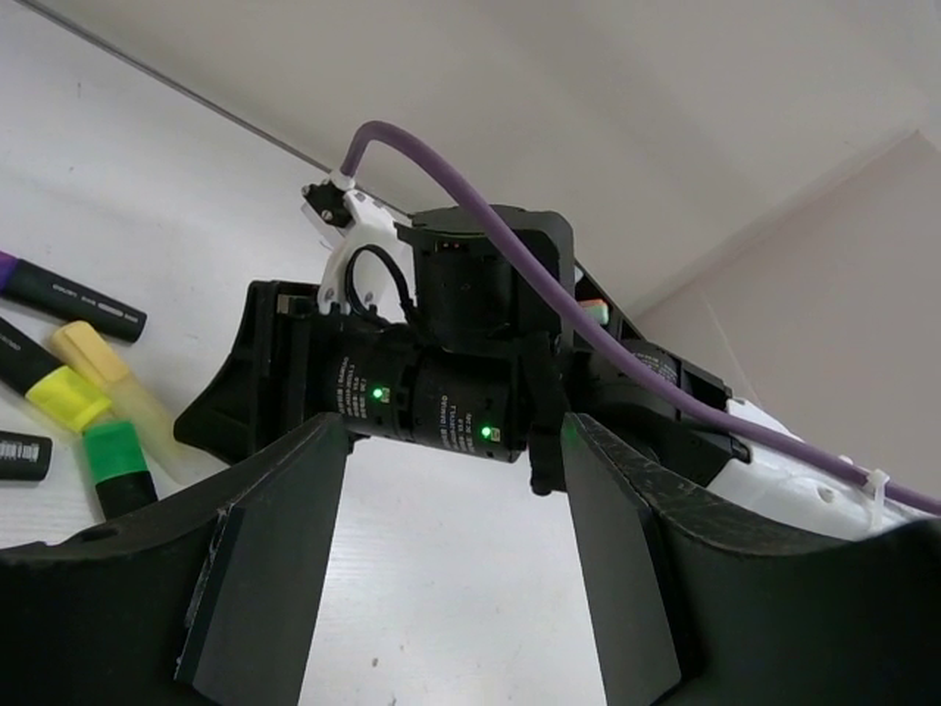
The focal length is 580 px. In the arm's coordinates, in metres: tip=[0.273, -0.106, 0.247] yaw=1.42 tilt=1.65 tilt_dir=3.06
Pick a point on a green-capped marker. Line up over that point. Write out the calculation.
Green-capped marker: pixel (122, 478)
Spot straight below the gripper: (127, 659)
Offset right in the image ~ -0.040 m
Offset up in the image ~ 0.078 m
Image right, in the arm's axes = (cos(yaw), sin(yaw)) = (cos(1.42), sin(1.42)) = (0.150, 0.989)
Image up, in the arm's axes = (-sin(yaw), cos(yaw)) = (-0.989, 0.150)
Move = offset right * image right + offset up * image up = -0.040 * (0.150, 0.989) + 0.078 * (-0.989, 0.150) = (-0.083, -0.028) m
New position = tip + move = (0.273, -0.106) + (-0.083, -0.028) = (0.190, -0.134) m
Distance to move = sqrt((-0.083)**2 + (-0.028)**2) = 0.088 m
Lined up before moving (within 0.02 m)? 0.088 >= 0.02, so no
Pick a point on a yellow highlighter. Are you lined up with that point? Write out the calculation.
Yellow highlighter: pixel (77, 341)
Spot straight below the gripper: (127, 659)
Offset right in the image ~ -0.094 m
Offset up in the image ~ 0.144 m
Image right, in the arm's axes = (cos(yaw), sin(yaw)) = (cos(1.42), sin(1.42)) = (0.150, 0.989)
Image up, in the arm's axes = (-sin(yaw), cos(yaw)) = (-0.989, 0.150)
Move = offset right * image right + offset up * image up = -0.094 * (0.150, 0.989) + 0.144 * (-0.989, 0.150) = (-0.157, -0.071) m
New position = tip + move = (0.273, -0.106) + (-0.157, -0.071) = (0.116, -0.177) m
Distance to move = sqrt((-0.157)**2 + (-0.071)**2) = 0.172 m
Lined up (within 0.02 m)? 0.172 >= 0.02, so no
